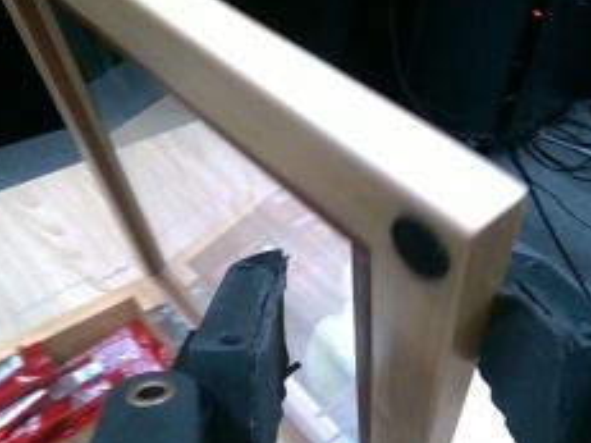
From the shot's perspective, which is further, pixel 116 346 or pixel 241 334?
pixel 116 346

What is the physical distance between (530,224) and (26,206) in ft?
4.431

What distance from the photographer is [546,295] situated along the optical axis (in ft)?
0.256

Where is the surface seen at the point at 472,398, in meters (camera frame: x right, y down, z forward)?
(0.127, 0.127, 0.385)

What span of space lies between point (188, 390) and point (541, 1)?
1.600m

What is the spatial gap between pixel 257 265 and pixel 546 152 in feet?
6.253

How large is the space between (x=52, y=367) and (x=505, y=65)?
1.453 metres

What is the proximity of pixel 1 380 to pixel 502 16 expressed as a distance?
1.443 metres

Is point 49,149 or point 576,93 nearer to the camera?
point 49,149

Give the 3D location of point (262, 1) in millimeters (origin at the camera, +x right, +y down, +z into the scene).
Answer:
(-85, -591, 1543)

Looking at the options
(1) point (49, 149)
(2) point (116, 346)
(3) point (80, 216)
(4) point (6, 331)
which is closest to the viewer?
(2) point (116, 346)

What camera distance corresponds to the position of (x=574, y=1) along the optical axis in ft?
4.490

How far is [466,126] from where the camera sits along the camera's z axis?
164.2cm

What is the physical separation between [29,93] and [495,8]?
119.3cm

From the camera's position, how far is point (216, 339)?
0.073m

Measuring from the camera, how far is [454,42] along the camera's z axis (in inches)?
59.62

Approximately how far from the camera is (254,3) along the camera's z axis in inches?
60.44

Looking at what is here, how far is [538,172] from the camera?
170.9 centimetres

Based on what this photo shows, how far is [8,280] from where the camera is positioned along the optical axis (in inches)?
17.85

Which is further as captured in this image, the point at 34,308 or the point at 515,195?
the point at 34,308

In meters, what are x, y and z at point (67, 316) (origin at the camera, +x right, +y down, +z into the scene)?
(-0.134, 0.057, 0.338)

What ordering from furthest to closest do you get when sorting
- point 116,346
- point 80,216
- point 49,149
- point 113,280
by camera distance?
point 49,149 > point 80,216 > point 113,280 > point 116,346

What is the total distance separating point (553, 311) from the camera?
2.91 inches
